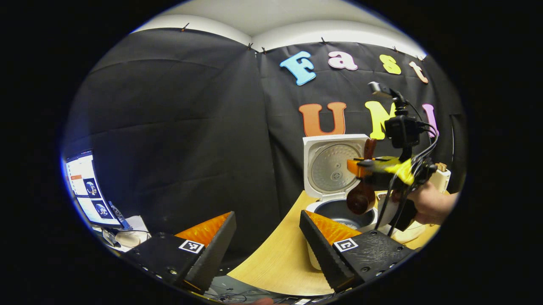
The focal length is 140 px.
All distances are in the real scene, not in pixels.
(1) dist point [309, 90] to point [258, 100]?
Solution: 34.9 cm
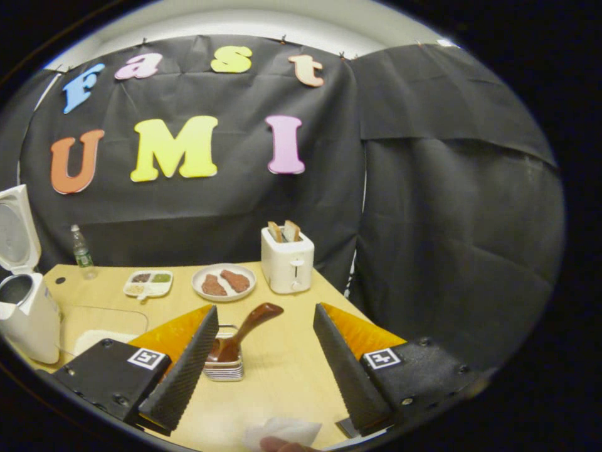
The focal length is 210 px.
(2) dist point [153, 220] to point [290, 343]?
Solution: 69.3 cm
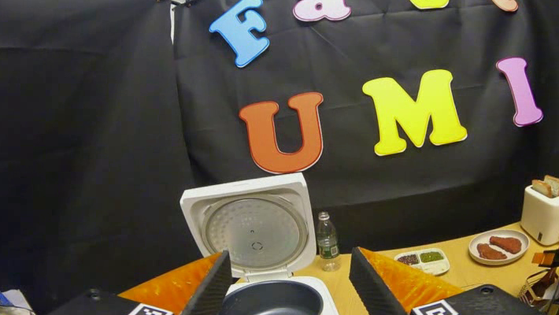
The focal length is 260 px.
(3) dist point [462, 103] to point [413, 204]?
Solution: 41.0 cm
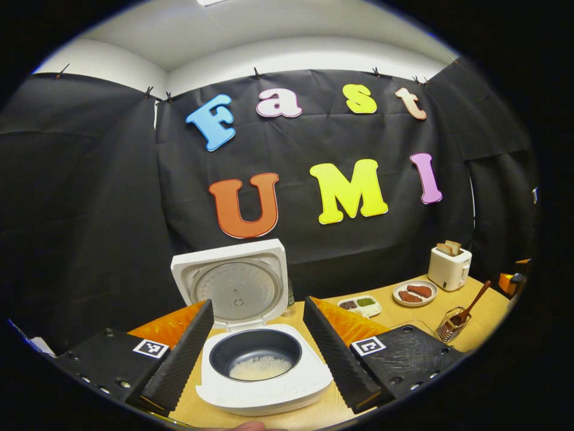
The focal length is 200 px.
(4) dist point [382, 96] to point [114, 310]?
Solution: 167.2 cm
